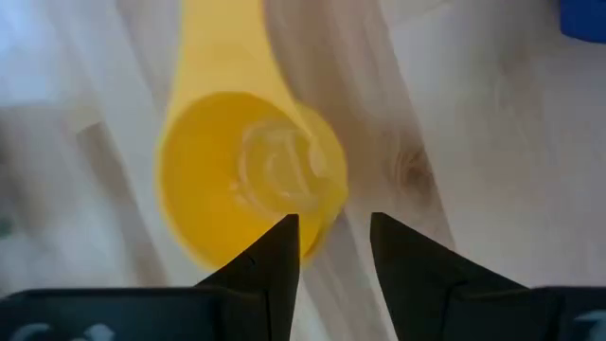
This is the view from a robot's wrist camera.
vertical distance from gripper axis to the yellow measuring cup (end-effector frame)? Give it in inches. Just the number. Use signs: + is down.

-0.4

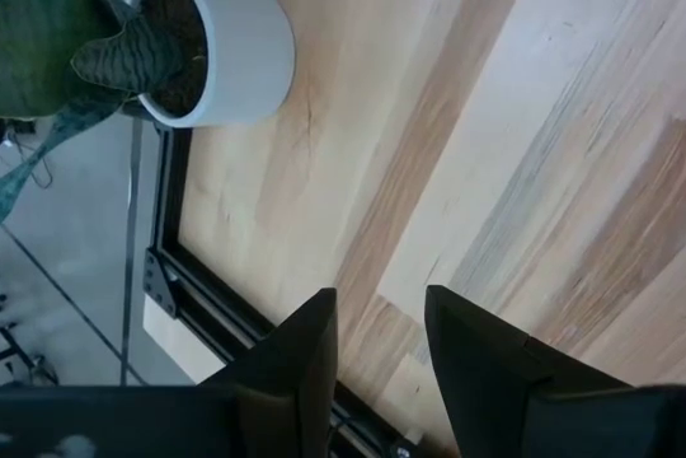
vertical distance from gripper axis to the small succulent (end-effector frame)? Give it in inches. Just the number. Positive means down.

-2.6

